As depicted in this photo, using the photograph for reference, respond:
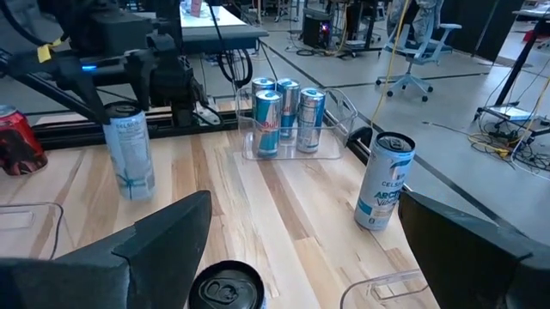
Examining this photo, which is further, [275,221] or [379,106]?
[379,106]

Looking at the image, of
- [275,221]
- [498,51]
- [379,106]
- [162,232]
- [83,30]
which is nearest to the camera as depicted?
[162,232]

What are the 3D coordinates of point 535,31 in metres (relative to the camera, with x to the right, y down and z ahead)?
(2.208, -1.076, 2.392)

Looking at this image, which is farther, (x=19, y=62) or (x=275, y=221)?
(x=275, y=221)

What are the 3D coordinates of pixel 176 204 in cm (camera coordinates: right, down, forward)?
(-3.3, 1.6, 9.1)

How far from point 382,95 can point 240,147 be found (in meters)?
2.92

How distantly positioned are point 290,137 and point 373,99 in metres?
2.94

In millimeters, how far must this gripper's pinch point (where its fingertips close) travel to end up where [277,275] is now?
311

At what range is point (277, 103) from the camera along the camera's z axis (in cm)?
55.5

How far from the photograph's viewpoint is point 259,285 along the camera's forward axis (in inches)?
8.04

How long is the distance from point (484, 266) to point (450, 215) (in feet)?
0.06

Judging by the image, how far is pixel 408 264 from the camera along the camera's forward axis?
1.339 feet

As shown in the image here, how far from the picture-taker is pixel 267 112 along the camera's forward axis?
556mm

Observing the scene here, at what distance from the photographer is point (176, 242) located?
7.8 centimetres

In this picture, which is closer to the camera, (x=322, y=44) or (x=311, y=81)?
(x=311, y=81)

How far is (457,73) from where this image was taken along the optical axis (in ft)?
14.26

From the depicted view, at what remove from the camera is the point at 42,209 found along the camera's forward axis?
46.1cm

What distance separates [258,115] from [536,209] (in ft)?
7.24

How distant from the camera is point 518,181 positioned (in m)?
2.09

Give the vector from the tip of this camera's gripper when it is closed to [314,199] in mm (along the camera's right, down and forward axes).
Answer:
(56, 61, 407)

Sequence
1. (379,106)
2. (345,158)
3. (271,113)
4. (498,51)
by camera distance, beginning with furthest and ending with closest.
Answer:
(498,51)
(379,106)
(345,158)
(271,113)

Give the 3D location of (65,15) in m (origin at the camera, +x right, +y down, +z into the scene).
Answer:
(-0.242, -0.161, 0.315)

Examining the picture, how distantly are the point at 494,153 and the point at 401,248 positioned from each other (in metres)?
2.61

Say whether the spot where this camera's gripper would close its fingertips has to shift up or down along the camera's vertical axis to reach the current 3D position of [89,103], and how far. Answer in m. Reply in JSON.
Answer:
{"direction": "up", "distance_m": 0.085}

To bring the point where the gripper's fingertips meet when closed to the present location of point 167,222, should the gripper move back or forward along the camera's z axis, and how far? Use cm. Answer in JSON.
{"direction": "back", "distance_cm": 3.3}

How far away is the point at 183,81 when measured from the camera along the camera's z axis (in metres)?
0.62

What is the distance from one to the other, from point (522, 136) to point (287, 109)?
2.83 m
